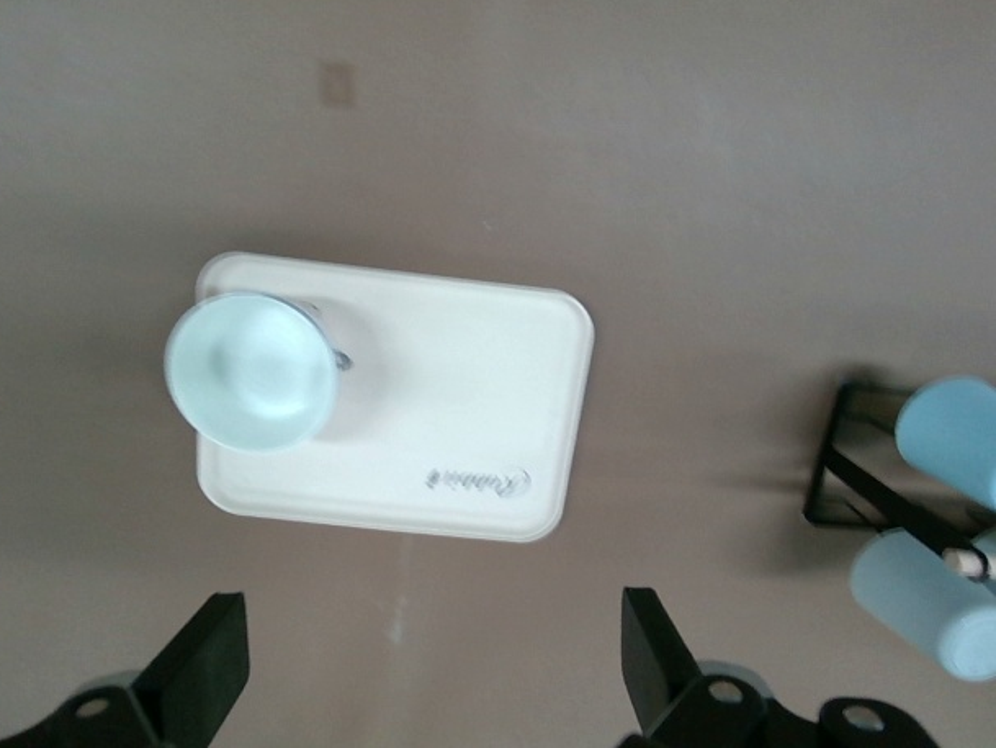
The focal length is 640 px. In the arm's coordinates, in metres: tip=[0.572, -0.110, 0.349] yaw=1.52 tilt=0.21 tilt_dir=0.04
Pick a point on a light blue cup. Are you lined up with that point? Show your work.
Light blue cup: at (942, 612)
Where the gripper would land: (455, 311)
Error right in the image ≈ 0.321 m
Error up in the image ≈ -0.180 m
Image right, in the arm's axes = (cos(yaw), sin(yaw)) = (cos(1.52), sin(1.52)) = (0.051, 0.999)
Image up, in the arm's axes = (-sin(yaw), cos(yaw)) = (-0.999, 0.051)
Move = error right × image right + error up × image up = 0.321 × (0.051, 0.999) + (-0.180) × (-0.999, 0.051) = (0.196, 0.311) m
Target = tip + move = (0.572, -0.110) + (0.196, 0.311) = (0.768, 0.201) m
Distance to move = √(0.196² + 0.311²) = 0.368 m
Lined up (within 0.02 m)? 0.368 ≥ 0.02, so no
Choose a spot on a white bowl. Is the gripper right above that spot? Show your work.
White bowl: at (249, 362)
Where the gripper would land: (455, 311)
Error right in the image ≈ -0.161 m
Error up in the image ≈ -0.032 m
Image right, in the arm's axes = (cos(yaw), sin(yaw)) = (cos(1.52), sin(1.52)) = (0.051, 0.999)
Image up, in the arm's axes = (-sin(yaw), cos(yaw)) = (-0.999, 0.051)
Move = error right × image right + error up × image up = -0.161 × (0.051, 0.999) + (-0.032) × (-0.999, 0.051) = (0.024, -0.162) m
Target = tip + move = (0.572, -0.110) + (0.024, -0.162) = (0.596, -0.272) m
Distance to move = √(0.024² + (-0.162)²) = 0.164 m
Lined up (within 0.02 m)? 0.164 ≥ 0.02, so no
